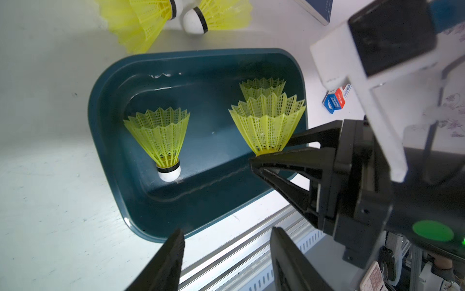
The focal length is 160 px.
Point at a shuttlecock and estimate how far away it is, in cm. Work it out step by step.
Location: (157, 128)
Opposite edges: (146, 151), (187, 123)
Apparent size = sqrt((187 - 146)**2 + (151 - 123)**2) = 50 px
Physical size ~ 4.8 cm
Depth = focal length * physical size / apparent size = 160 * 4.8 / 50 = 15.4 cm
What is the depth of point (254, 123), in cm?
15.4
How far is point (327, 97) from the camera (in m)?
0.35
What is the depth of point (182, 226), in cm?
17.2
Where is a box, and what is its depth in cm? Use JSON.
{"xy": [335, 98], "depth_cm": 35.2}
